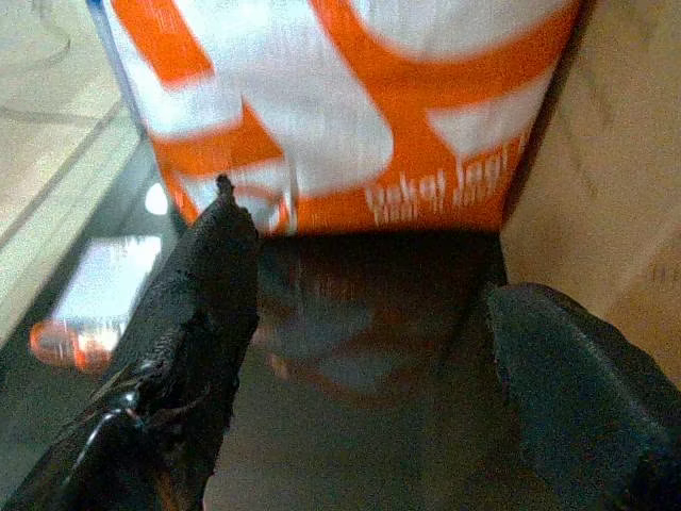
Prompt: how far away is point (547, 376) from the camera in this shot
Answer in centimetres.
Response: It's 7.8 cm away.

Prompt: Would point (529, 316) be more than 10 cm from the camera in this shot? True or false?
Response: false

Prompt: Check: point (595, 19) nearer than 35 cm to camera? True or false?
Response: true

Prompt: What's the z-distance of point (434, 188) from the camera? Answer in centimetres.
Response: 28.2 cm.

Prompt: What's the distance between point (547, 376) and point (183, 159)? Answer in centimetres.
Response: approx 28.6 cm

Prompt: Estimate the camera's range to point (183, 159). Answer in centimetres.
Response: Depth: 30.5 cm.

